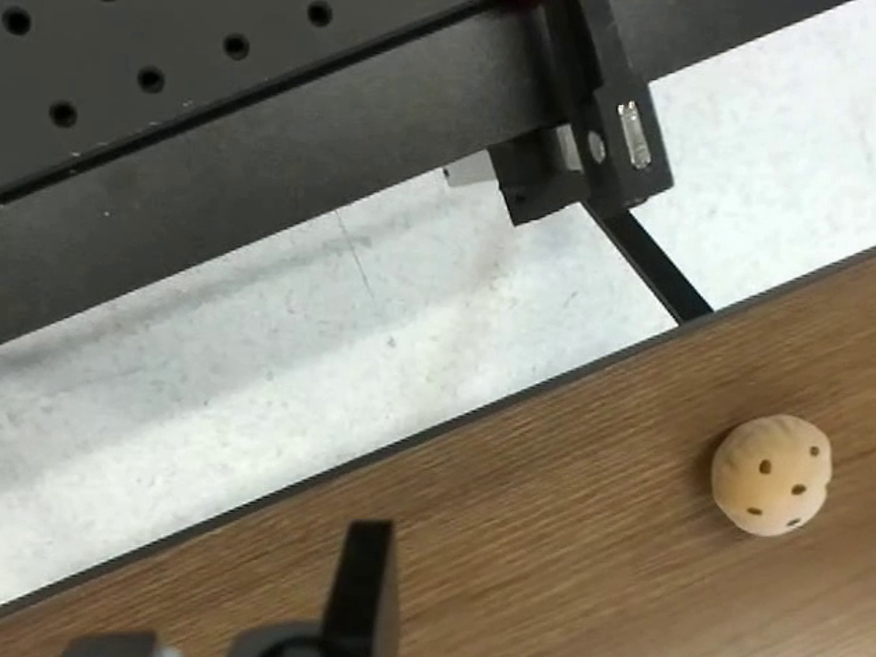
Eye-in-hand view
Query: the round pale-tan cookie, width
(in meters) Leave out the unit.
Result: 0.048
Query: Tell me how far into the scene the round pale-tan cookie sits, measured from the camera. (in meters) Leave out the unit.
Result: 0.410
